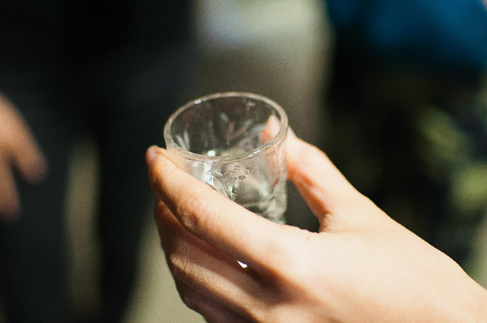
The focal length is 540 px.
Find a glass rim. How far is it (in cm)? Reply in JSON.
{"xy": [226, 158], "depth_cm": 18.6}
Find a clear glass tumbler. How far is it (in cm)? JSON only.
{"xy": [234, 148], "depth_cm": 23.3}
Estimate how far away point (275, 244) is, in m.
0.167
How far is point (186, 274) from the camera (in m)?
0.184
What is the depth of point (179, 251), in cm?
18.6
